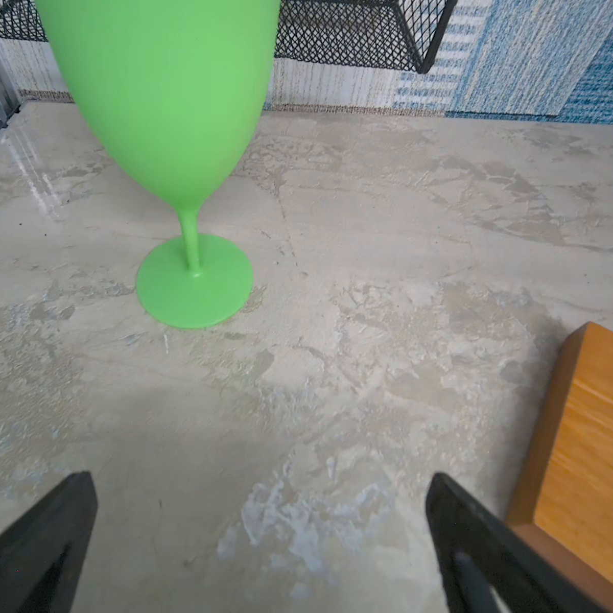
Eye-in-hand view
wrist cam up-down from the gripper axis to the stem: 4.2 cm up.
fingertips to the stem along approach axis: 11.7 cm.
the stem lateral side vs the fingertips: Left.
